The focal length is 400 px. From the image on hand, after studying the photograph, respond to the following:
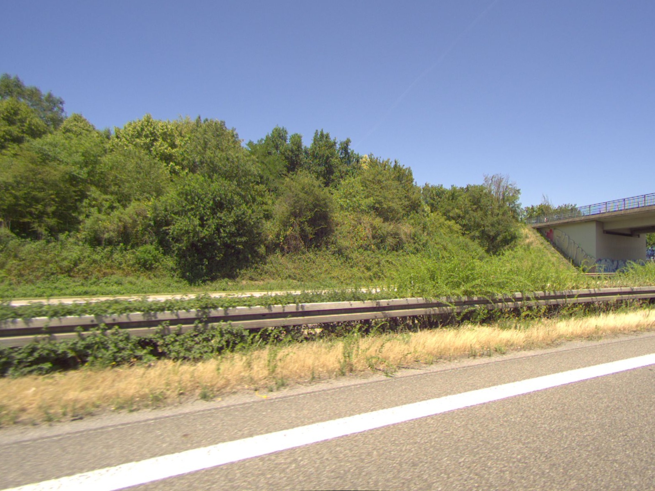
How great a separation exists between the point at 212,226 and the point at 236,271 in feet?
12.3

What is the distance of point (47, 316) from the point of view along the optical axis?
464 cm

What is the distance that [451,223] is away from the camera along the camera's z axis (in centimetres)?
4919

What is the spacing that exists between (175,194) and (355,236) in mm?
14607

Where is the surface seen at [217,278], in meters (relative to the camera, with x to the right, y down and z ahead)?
(-7.06, 2.08, 26.50)

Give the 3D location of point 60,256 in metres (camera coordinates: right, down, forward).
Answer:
(-14.98, 0.59, 23.42)

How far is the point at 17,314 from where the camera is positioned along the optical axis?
4587 mm

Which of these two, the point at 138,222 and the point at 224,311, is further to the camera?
the point at 138,222

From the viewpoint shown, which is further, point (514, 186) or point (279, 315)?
point (514, 186)

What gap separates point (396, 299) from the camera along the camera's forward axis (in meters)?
6.90

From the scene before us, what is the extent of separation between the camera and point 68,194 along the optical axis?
25.2m

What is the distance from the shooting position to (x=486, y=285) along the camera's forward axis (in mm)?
7451

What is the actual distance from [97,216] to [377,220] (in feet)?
67.7

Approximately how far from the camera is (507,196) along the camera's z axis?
174 ft

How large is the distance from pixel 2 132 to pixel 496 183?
53.4 m

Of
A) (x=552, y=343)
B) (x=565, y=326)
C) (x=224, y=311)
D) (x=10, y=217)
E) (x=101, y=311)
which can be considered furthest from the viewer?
(x=10, y=217)

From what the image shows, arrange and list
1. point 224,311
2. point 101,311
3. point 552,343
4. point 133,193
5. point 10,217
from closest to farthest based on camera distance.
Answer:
1. point 101,311
2. point 224,311
3. point 552,343
4. point 10,217
5. point 133,193

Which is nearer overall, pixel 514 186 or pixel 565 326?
pixel 565 326

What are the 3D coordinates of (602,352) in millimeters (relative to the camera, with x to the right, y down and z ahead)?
(4199, 1570, 5944)

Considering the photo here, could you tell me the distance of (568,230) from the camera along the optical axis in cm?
4972

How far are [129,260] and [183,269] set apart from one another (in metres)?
3.02

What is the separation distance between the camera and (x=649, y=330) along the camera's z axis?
785 centimetres

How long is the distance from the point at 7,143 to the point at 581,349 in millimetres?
39456
